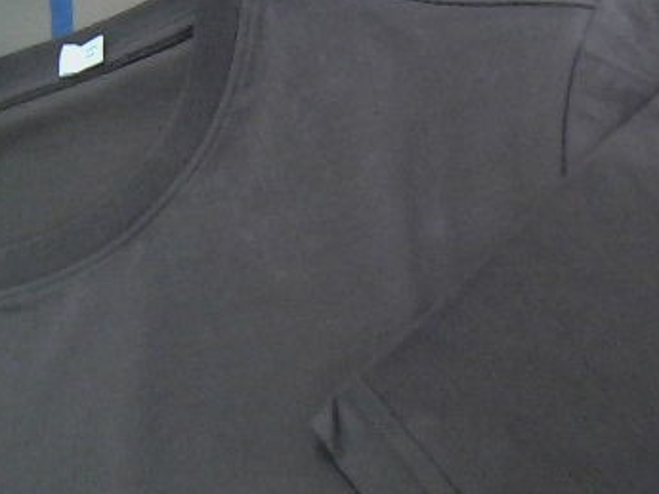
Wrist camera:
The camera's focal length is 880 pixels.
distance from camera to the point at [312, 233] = 0.29 meters.
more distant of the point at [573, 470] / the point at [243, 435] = The point at [243, 435].
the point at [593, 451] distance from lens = 0.23 meters.
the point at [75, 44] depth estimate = 0.35 meters.
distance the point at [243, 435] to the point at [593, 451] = 0.11 meters.
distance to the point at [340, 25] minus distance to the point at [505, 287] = 0.05 meters.
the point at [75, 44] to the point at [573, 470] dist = 0.24 meters.
